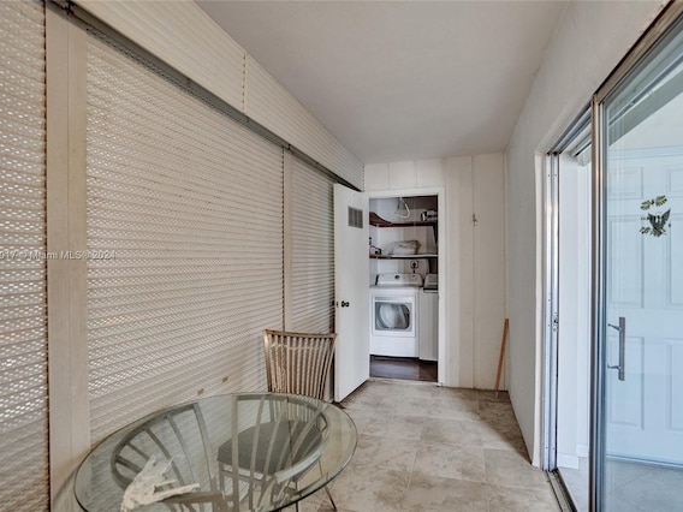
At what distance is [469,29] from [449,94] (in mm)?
731

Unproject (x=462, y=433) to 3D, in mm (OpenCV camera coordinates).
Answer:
(976, 1430, 2889)

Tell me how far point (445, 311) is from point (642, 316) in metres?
2.80

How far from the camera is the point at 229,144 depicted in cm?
207

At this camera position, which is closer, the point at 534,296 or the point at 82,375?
the point at 82,375

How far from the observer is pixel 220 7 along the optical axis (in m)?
1.69

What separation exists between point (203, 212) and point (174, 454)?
1.10 meters

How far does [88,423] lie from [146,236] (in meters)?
0.72

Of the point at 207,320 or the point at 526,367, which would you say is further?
the point at 526,367

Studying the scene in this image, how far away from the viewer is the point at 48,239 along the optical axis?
116cm

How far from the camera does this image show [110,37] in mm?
1352

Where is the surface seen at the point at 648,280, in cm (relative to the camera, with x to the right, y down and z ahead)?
(110, 9, 127)

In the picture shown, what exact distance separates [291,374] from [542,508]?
1591mm

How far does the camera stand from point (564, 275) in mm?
2310

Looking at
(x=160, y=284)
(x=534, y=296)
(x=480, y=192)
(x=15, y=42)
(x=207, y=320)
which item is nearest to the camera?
(x=15, y=42)

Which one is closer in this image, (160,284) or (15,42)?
(15,42)

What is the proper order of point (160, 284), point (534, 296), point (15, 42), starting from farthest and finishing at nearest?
point (534, 296) → point (160, 284) → point (15, 42)

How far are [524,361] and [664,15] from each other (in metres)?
2.34

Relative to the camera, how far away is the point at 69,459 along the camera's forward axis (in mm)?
1197

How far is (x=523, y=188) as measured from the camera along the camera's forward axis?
2797 mm

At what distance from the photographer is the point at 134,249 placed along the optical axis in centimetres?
147

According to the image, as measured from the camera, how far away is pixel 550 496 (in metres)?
2.09

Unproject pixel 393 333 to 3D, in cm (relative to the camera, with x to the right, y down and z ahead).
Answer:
(74, 109, 503)
